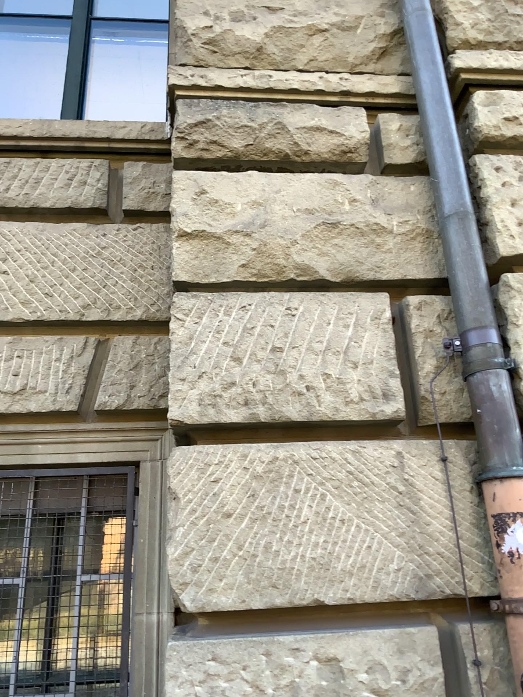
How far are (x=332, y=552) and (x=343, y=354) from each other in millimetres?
593

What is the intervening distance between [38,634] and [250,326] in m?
1.39

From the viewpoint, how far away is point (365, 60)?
244cm

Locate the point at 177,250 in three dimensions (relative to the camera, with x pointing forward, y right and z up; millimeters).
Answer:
(1975, -285, 310)

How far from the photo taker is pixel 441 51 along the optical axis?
2.30m

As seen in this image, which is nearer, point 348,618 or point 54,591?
point 348,618

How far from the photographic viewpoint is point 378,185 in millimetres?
2143

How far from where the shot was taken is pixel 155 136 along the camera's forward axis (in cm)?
255

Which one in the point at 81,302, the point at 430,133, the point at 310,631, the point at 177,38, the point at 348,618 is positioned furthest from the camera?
the point at 177,38

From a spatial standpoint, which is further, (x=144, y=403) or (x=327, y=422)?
(x=144, y=403)

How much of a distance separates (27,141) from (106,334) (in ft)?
3.29

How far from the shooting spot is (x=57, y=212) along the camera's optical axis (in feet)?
7.86

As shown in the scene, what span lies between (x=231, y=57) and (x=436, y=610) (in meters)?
2.15

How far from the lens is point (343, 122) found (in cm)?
220

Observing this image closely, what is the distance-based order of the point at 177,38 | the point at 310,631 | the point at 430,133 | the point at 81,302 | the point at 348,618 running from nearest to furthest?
1. the point at 310,631
2. the point at 348,618
3. the point at 430,133
4. the point at 81,302
5. the point at 177,38

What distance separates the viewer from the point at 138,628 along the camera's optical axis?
1924 mm

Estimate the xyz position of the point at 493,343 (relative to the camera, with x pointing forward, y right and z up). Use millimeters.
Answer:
(1746, 704, -6)

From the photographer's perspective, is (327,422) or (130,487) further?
(130,487)

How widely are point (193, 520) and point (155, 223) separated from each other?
1313mm

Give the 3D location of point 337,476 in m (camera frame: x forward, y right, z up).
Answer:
(1.68, 0.23, -0.39)

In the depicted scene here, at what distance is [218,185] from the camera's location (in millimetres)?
2072

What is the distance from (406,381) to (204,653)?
0.98 m

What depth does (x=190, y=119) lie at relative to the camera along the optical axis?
7.01 ft
